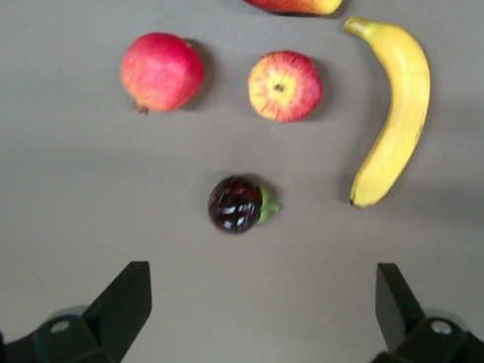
Input: how far do the fingers have to go forward to get to the banana near column 395, row 109
No need to be exact. Say it as you would aloud.
Output: twenty-one centimetres
Input: gripper has to go right for the banana near column 395, row 109? (Y/N)
Output: Y
Input: Aligning with the apple near column 284, row 86. Lateral correction? Vertical correction? No need to be exact. Say it as you would aloud.
Output: right by one centimetre, up by nine centimetres
Input: In gripper-forward terms, how far away is the apple near column 284, row 86 from the tips? No need to be exact. Say it as you would aloud.
Output: nineteen centimetres
